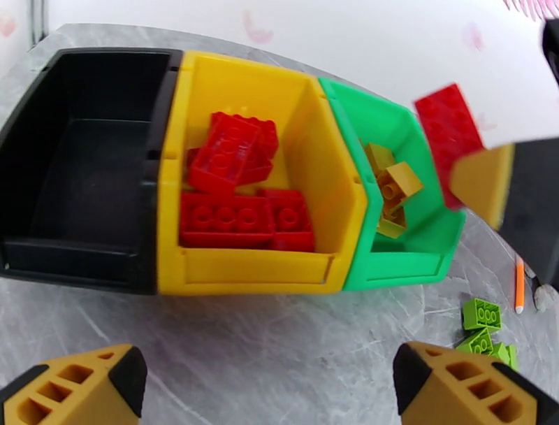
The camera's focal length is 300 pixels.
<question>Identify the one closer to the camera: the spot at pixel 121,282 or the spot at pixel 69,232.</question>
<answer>spot at pixel 121,282</answer>
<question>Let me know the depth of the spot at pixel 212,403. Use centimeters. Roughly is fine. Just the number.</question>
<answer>15</answer>
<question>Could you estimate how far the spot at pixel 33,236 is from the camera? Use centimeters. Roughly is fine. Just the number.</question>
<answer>16</answer>
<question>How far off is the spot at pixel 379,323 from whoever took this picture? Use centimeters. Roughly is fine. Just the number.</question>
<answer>22</answer>
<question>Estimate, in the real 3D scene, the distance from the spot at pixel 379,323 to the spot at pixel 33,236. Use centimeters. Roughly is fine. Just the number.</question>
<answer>28</answer>
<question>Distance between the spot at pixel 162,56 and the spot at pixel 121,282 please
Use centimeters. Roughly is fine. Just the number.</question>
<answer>17</answer>
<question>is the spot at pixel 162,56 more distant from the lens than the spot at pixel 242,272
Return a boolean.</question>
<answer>true</answer>
